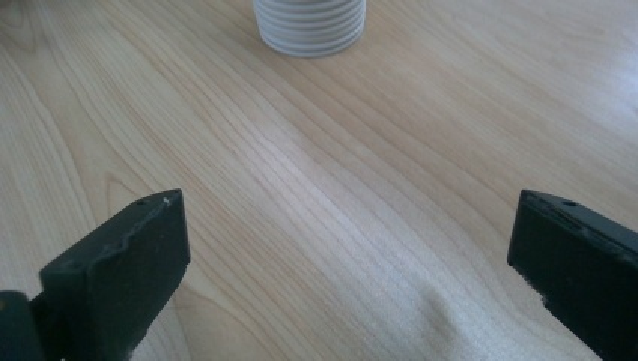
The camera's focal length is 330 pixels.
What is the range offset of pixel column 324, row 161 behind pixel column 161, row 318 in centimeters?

About 3.5 cm further away.

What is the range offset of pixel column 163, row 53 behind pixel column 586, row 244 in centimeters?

About 15.2 cm further away.

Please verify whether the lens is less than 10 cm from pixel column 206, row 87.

no

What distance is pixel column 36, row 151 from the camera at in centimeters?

About 18.0 cm.

